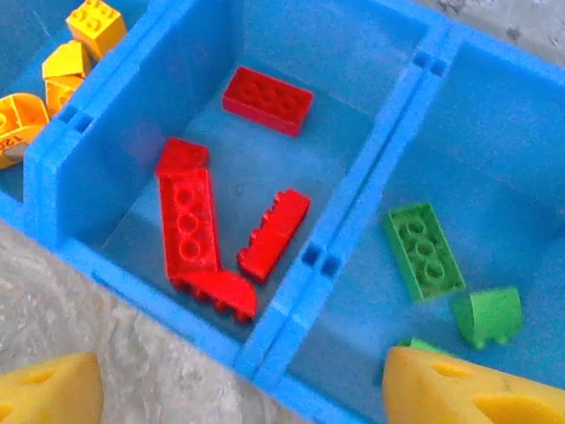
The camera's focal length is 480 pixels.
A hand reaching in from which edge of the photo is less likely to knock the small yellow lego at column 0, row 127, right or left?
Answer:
right
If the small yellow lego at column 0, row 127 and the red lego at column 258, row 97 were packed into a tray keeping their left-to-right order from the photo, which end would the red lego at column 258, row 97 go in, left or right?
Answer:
right
